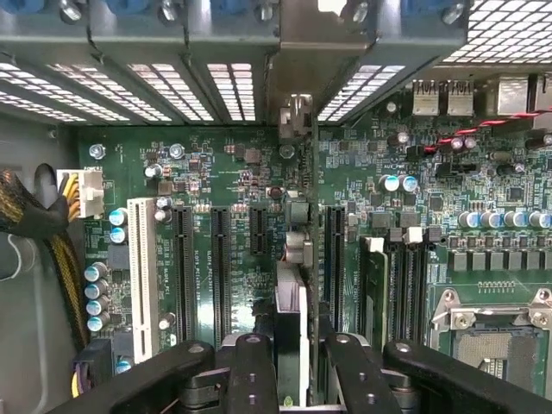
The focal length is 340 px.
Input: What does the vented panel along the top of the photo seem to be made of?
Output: It seems to be made of metal.
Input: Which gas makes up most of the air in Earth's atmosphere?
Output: Nitrogen makes up most of the air in Earth's atmosphere.
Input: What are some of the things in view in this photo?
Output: Circuit board, expansion slots, capacitors, cables, vented metal panel, black gripper
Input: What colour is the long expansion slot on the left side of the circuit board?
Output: The long slot on the left is white.
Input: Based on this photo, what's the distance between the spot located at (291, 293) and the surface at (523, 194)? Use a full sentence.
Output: Between the spot located at (291, 293) and the surface at (523, 194), the distance is 15.4 cm.
